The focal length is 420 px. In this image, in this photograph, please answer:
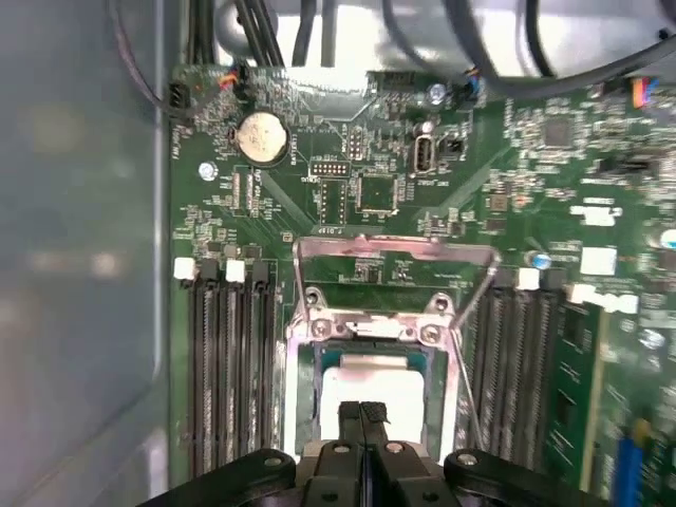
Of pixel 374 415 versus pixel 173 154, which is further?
pixel 173 154

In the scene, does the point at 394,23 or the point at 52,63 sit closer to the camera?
the point at 52,63

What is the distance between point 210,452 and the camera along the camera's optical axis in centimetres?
19.1

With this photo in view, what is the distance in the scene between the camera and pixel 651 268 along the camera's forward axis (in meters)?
0.180

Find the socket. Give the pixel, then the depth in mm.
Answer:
(370, 322), 179 mm

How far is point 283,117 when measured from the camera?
178 mm

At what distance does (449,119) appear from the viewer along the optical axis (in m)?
0.176

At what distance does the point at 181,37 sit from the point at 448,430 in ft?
0.700

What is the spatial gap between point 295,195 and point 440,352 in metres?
0.093

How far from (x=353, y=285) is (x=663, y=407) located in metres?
0.150

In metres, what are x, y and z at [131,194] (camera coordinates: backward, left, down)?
(-0.155, 0.076, -0.024)

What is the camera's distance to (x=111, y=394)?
0.482 ft

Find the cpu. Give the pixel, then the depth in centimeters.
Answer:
(372, 372), 17.9 centimeters

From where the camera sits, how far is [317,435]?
18.5 centimetres

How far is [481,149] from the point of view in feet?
0.582

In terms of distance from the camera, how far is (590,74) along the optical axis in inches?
6.48

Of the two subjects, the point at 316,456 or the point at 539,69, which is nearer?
the point at 316,456

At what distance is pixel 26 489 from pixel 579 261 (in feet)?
0.686

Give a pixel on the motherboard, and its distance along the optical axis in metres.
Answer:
(507, 180), 0.178 metres

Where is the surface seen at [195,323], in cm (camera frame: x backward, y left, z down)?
(-18.5, 6.2, 2.8)
